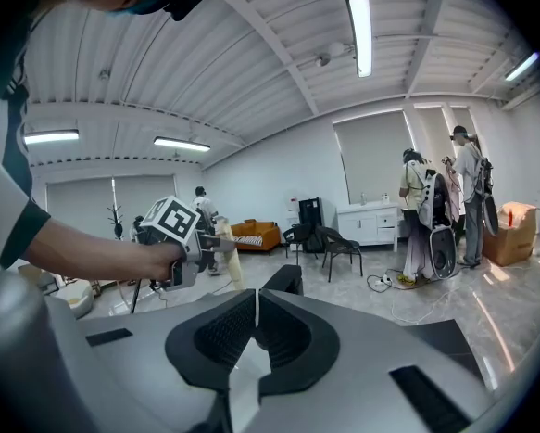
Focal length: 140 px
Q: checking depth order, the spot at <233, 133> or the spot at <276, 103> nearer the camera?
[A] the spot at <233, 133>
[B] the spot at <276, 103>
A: [B] the spot at <276, 103>
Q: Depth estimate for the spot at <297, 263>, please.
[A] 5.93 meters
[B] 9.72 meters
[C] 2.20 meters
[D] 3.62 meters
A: [C] 2.20 meters
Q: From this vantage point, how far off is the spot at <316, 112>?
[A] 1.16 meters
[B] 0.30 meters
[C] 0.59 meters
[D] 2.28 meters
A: [D] 2.28 meters
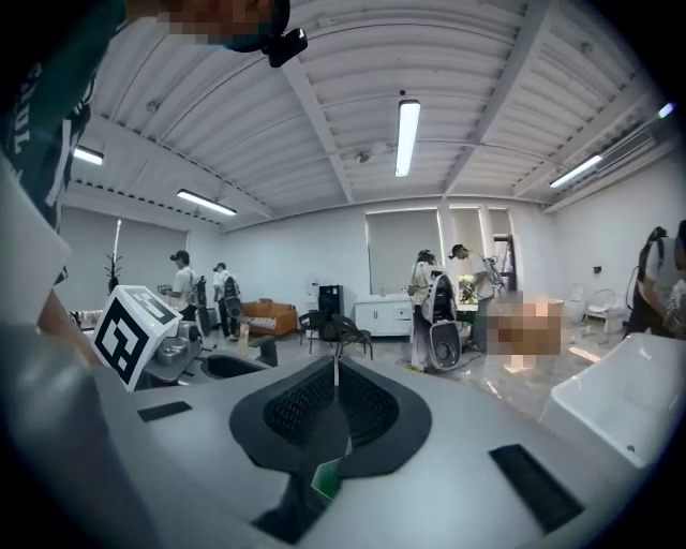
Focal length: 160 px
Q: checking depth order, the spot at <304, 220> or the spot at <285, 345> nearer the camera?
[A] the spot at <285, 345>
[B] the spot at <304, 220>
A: [A] the spot at <285, 345>
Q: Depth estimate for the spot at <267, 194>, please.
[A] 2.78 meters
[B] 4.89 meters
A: [A] 2.78 meters
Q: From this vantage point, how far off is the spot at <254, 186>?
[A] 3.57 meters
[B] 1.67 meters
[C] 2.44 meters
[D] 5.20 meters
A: [C] 2.44 meters
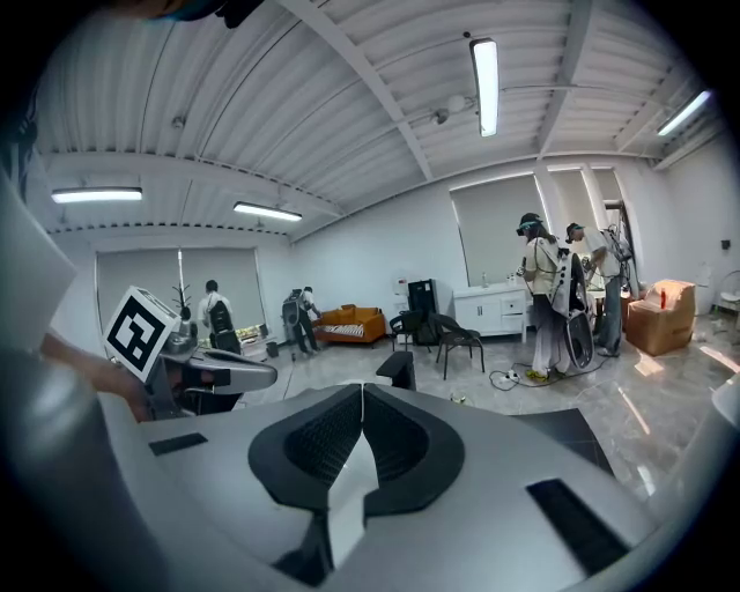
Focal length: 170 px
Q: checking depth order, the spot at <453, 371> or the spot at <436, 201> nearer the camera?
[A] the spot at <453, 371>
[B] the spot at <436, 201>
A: [A] the spot at <453, 371>
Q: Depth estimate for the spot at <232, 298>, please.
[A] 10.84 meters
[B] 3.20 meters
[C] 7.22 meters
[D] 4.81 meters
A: [B] 3.20 meters
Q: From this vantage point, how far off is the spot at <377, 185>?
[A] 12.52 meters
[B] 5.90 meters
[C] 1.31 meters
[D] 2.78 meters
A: [D] 2.78 meters
